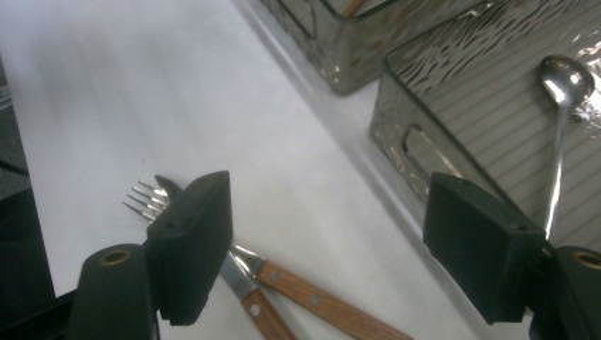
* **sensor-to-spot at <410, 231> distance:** 20.3 cm
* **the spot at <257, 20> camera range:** 27.8 cm
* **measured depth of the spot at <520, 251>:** 6.5 cm
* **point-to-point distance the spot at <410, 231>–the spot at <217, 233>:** 15.5 cm
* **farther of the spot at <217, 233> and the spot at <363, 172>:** The spot at <363, 172>
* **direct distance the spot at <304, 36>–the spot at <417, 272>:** 18.6 cm
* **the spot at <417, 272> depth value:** 19.4 cm
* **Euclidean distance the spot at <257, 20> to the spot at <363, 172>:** 17.0 cm
